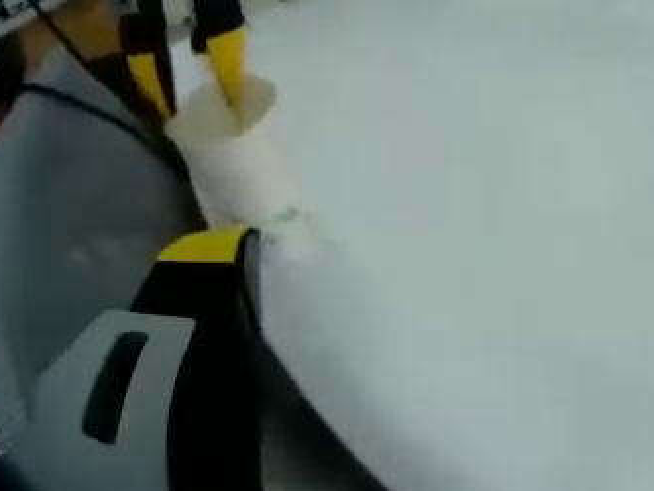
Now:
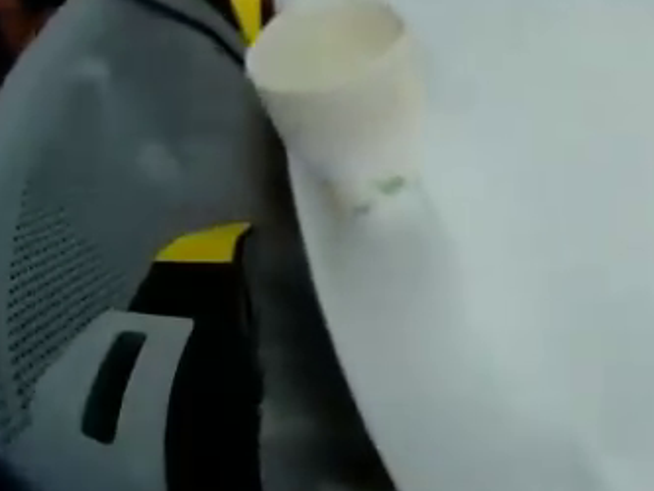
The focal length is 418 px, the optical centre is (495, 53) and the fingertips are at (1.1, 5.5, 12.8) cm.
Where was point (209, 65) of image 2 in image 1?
[130, 159]
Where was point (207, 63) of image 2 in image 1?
[129, 154]
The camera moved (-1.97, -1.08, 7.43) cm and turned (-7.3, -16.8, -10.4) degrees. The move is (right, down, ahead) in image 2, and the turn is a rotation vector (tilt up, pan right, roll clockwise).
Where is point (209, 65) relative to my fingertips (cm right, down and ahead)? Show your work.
Same point in image 1: (130, 159)
Lens distortion: too large to triangulate
Estimated depth ≈ 25.4 cm
Right of the camera ≈ -21.0 cm
Down from the camera ≈ 0.9 cm
From the fingertips = (right, down, depth) - fingertips = (-21.0, 0.9, 25.4) - (1.1, 5.5, 12.8) = (-22.1, -4.6, 12.6) cm
If I closed now, would that point be between the fingertips? no
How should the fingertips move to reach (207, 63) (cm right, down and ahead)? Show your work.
Same point in image 1: (129, 154)
Lens distortion: too large to triangulate
Estimated depth ≈ 25.2 cm
Right of the camera ≈ -21.1 cm
Down from the camera ≈ 0.8 cm
From the fingertips = (right, down, depth) - fingertips = (-21.1, 0.8, 25.2) - (1.1, 5.5, 12.8) = (-22.2, -4.7, 12.4) cm
If I closed now, would that point be between the fingertips? no
